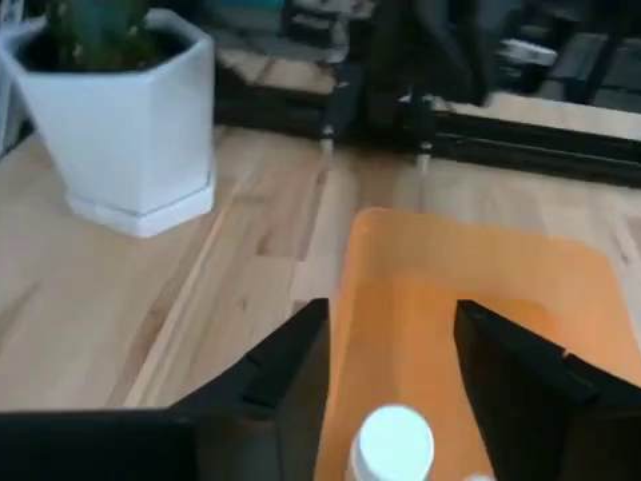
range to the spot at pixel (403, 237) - 13.1 in
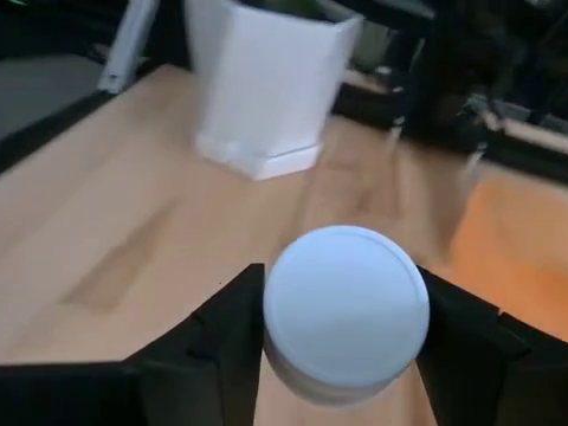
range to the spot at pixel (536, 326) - 11.3 in
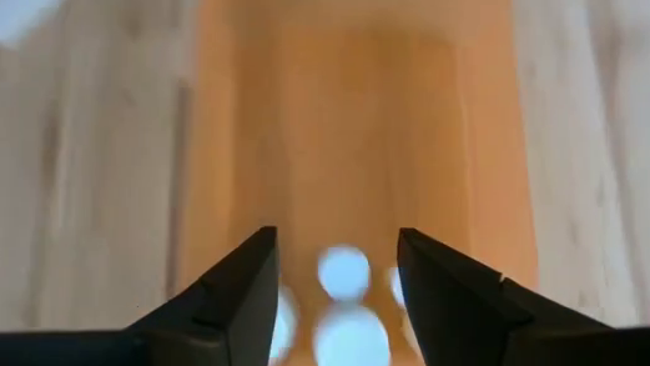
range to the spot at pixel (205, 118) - 11.6 in
